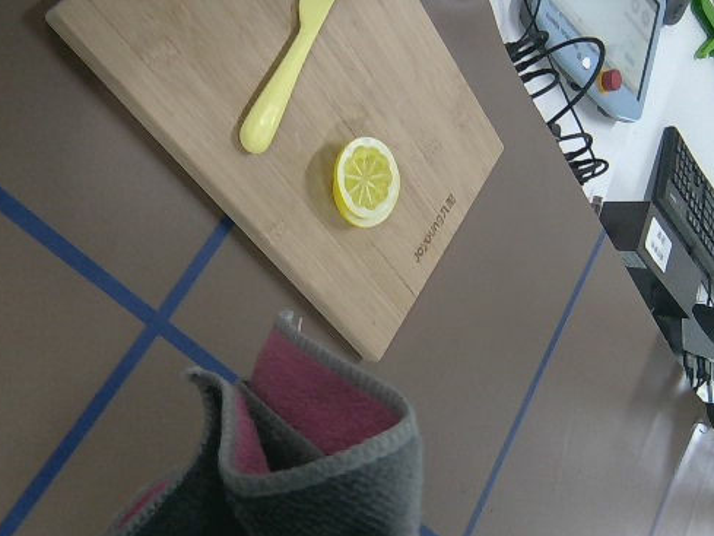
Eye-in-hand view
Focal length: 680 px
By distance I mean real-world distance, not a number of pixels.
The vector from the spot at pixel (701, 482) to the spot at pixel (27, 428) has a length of 1.008 metres.
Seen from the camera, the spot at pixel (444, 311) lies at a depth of 0.599 metres.
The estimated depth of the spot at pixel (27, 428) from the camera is 0.360 metres.
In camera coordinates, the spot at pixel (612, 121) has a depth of 0.999 metres.
